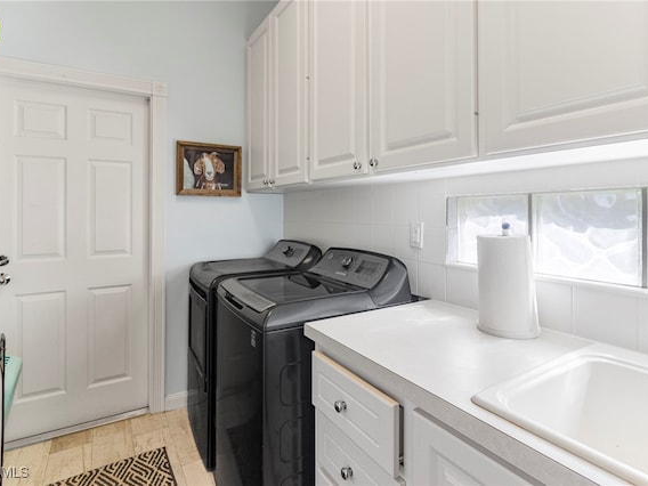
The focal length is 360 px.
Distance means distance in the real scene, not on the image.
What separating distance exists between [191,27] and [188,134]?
68 centimetres

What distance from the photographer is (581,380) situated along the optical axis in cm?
90

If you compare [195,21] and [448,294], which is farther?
[195,21]

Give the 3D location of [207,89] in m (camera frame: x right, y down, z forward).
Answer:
(-0.77, -1.00, 2.33)

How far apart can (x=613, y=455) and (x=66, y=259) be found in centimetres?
247

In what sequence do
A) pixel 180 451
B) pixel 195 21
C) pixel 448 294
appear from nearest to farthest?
pixel 448 294 < pixel 180 451 < pixel 195 21

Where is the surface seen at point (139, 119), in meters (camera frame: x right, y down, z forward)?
(-1.14, -0.77, 2.19)

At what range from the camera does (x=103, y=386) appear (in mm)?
2137

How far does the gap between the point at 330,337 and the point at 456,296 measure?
0.64 meters

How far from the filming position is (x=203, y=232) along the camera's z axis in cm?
235

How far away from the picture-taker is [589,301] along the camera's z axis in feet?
3.56

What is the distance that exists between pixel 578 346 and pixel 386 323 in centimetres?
54

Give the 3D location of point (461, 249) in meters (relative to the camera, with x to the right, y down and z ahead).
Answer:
(0.56, 0.03, 1.49)

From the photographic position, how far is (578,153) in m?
0.91

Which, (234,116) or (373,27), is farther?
(234,116)

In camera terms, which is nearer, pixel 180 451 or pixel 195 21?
pixel 180 451

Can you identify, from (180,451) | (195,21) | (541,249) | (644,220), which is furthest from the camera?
(195,21)

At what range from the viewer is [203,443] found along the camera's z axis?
1816 mm

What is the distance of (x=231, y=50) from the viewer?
2.39 m

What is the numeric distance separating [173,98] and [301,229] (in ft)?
3.78

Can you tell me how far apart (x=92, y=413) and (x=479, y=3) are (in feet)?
8.83

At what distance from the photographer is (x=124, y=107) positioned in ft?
7.04

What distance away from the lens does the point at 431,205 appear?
1.54 meters
